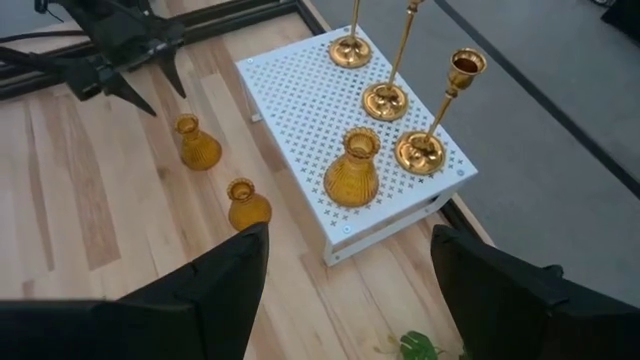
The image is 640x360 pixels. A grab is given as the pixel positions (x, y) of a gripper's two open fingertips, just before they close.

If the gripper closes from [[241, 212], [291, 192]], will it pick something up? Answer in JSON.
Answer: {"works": false, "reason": "finger_hits_object"}

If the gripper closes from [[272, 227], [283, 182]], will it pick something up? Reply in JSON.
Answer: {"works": false, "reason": "misses"}

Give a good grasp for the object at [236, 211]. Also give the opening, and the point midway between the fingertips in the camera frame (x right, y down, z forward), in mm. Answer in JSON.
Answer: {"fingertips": [[215, 199], [272, 199]], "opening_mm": 82, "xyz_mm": [-112, 26, 478]}

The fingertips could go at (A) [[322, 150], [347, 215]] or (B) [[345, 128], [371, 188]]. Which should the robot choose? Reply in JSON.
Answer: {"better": "B", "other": "slips"}

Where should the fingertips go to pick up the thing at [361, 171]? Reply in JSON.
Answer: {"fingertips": [[331, 155], [383, 154]]}

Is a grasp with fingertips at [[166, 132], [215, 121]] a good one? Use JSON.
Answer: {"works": true}

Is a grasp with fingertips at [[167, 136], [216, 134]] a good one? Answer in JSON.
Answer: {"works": true}

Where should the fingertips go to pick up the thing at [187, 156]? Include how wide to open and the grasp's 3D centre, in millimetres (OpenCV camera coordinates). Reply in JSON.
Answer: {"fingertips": [[176, 152], [208, 118]], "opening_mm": 78, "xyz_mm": [-207, -75, 525]}

